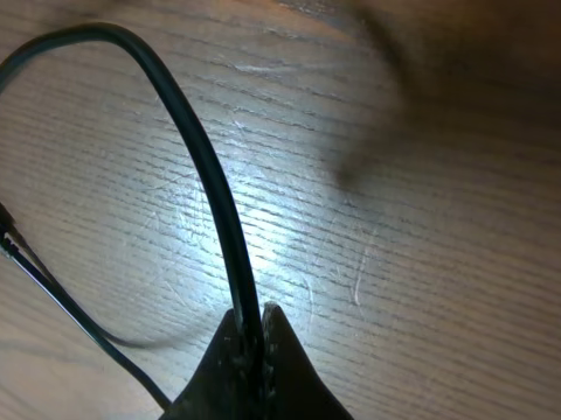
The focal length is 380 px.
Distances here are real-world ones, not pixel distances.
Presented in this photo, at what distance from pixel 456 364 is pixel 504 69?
0.100 metres

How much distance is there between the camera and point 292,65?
0.111 meters

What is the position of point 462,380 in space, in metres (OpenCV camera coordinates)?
(0.065, 0.062, 0.144)

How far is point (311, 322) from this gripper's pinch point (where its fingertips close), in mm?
58

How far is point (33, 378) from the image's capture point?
0.693 ft

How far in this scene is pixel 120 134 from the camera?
13.1cm

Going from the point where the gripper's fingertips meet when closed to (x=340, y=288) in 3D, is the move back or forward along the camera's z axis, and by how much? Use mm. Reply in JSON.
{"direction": "forward", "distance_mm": 44}

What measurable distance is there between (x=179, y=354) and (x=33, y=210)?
9.2 centimetres

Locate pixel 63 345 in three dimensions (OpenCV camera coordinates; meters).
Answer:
(-0.115, 0.073, 0.191)

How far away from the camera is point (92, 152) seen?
0.450 feet

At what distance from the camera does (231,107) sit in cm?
11.9

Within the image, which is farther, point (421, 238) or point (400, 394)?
point (400, 394)

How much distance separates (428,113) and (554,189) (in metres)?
0.040

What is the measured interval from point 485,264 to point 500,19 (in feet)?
0.228

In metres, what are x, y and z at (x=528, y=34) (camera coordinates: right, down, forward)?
(0.060, -0.043, 0.097)

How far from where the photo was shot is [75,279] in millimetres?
168

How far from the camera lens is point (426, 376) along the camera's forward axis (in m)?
0.147

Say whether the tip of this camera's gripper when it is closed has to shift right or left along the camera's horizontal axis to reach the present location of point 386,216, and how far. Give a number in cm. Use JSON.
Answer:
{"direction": "right", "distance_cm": 4.3}

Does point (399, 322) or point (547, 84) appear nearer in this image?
point (547, 84)

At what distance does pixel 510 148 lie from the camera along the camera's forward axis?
0.109 m

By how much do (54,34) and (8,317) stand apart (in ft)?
0.513

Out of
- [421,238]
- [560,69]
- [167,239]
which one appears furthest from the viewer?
[167,239]

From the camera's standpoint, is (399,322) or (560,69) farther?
(399,322)

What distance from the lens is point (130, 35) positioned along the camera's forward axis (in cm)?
11.4

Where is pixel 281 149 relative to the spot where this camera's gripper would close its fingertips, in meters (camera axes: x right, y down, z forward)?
(0.009, -0.054, 0.027)

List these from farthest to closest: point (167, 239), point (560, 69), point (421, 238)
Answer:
1. point (167, 239)
2. point (421, 238)
3. point (560, 69)

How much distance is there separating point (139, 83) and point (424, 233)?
0.105 meters
